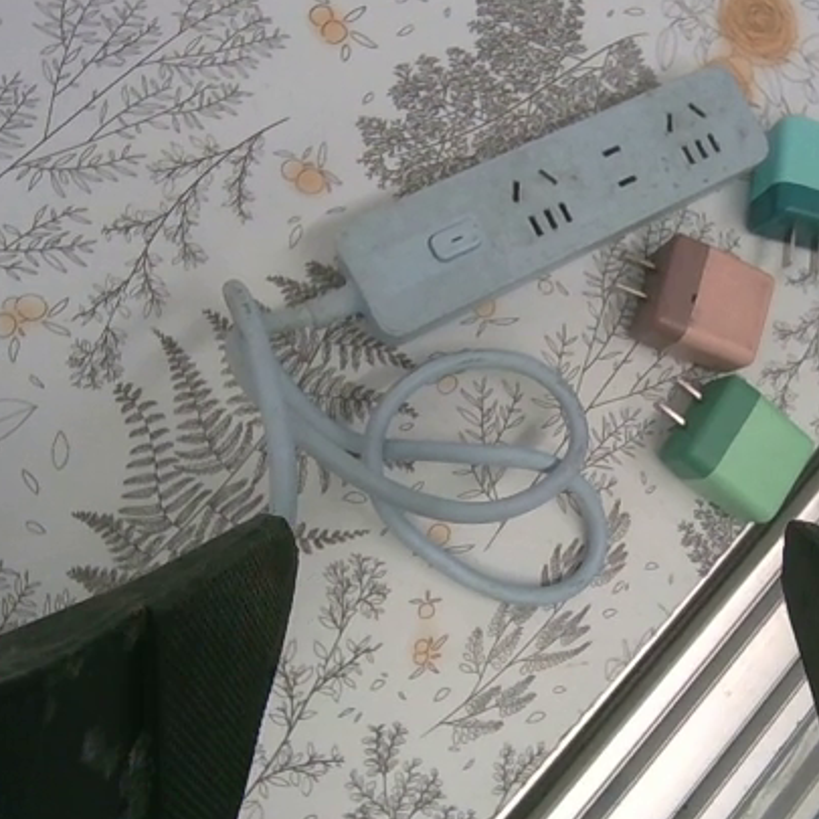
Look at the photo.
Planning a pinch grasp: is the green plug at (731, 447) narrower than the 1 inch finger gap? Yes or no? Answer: No
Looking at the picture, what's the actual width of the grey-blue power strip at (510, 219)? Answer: Around 1.8 inches across.
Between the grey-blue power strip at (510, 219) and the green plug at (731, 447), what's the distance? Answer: Approximately 4.6 inches.
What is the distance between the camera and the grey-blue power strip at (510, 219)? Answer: It's 11.2 inches away.
